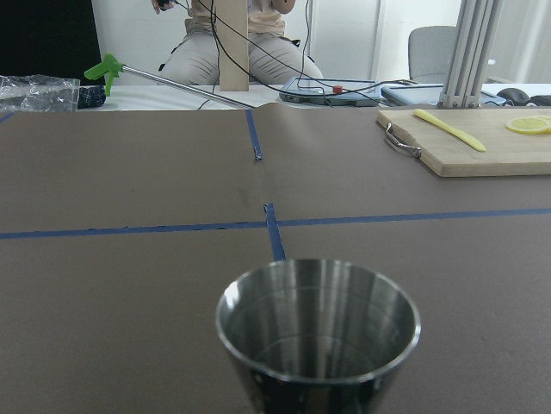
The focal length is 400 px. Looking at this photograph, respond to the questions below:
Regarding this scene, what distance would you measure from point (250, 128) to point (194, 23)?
1.194m

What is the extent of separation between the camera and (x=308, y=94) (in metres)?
1.154

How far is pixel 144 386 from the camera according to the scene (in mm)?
224

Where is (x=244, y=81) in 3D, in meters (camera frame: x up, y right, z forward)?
(0.405, -0.101, 1.271)

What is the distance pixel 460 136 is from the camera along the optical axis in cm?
55.1

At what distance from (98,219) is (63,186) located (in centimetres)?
9.4

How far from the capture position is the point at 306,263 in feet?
0.543

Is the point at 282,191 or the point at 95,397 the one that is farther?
the point at 282,191

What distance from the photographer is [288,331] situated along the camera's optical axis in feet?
0.519

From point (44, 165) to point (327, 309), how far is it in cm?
46.0

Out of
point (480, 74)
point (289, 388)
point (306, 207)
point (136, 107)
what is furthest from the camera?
point (136, 107)

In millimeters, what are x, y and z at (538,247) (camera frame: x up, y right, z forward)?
(-34, 231, 351)

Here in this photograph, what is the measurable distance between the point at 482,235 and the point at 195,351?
0.276 meters

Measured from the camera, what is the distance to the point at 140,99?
1172mm

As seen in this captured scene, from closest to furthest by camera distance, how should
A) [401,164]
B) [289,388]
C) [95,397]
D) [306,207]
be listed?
[289,388], [95,397], [306,207], [401,164]

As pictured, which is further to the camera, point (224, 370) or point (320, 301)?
point (224, 370)

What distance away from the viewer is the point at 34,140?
1.870 ft

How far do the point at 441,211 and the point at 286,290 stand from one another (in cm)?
29.8

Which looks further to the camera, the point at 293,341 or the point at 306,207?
the point at 306,207

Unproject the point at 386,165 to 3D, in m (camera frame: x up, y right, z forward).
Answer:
(0.056, 0.141, 0.510)

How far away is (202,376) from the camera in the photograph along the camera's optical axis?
0.231 metres

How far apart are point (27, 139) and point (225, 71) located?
0.782 m

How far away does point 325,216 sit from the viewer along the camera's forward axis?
394mm
